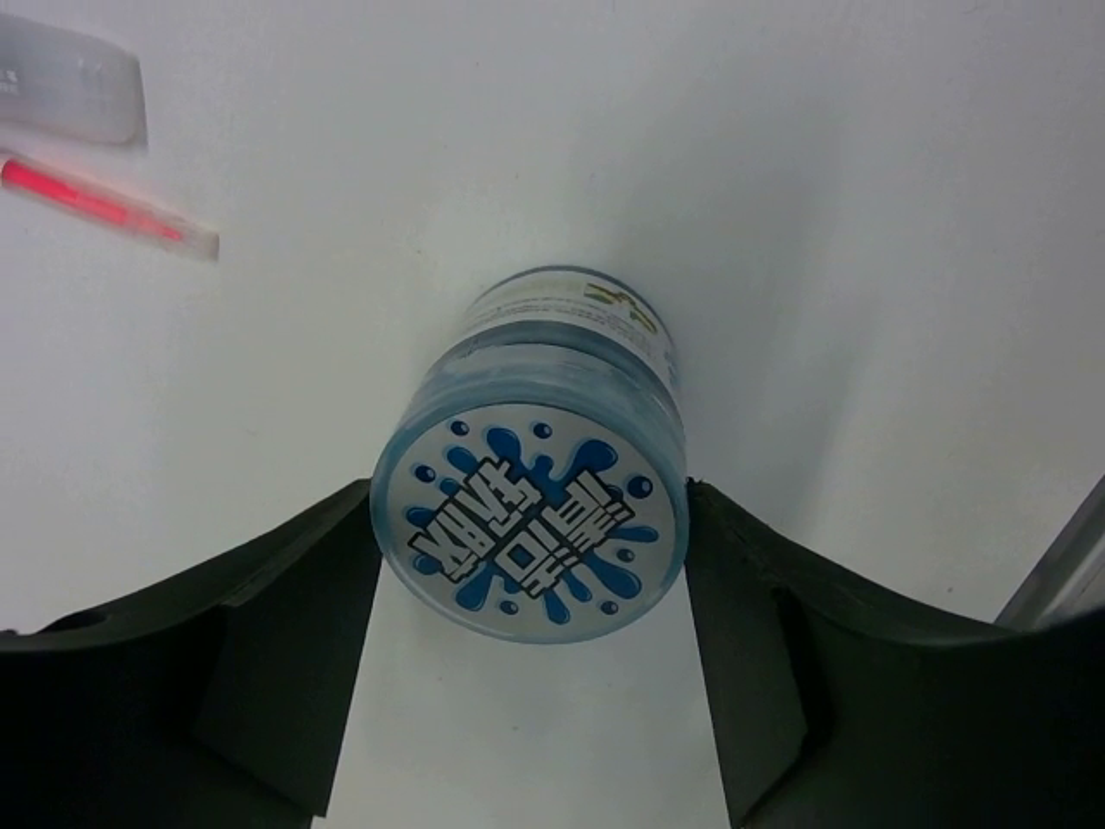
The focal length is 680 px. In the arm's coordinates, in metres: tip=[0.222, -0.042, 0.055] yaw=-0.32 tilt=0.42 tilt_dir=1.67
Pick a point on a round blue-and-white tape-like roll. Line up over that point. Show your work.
Round blue-and-white tape-like roll: pixel (529, 518)
Where the gripper would land: (528, 499)
Error right in the picture ~ 0.005 m
Error up in the picture ~ 0.008 m (measured parallel to the ground, though from here the point appears below the landing spot)
Picture right, in the arm's axes = (cos(yaw), sin(yaw)) = (cos(-0.32), sin(-0.32)) = (0.949, -0.315)
Picture up, in the arm's axes = (-sin(yaw), cos(yaw)) = (0.315, 0.949)
Move = error right * picture right + error up * picture up = 0.005 * (0.949, -0.315) + 0.008 * (0.315, 0.949) = (0.007, 0.006) m
New position = tip + move = (0.222, -0.042) + (0.007, 0.006) = (0.229, -0.036) m
Length of the move = sqrt(0.007**2 + 0.006**2) = 0.009 m
Lined up already (within 0.02 m)? 0.009 < 0.02, so yes
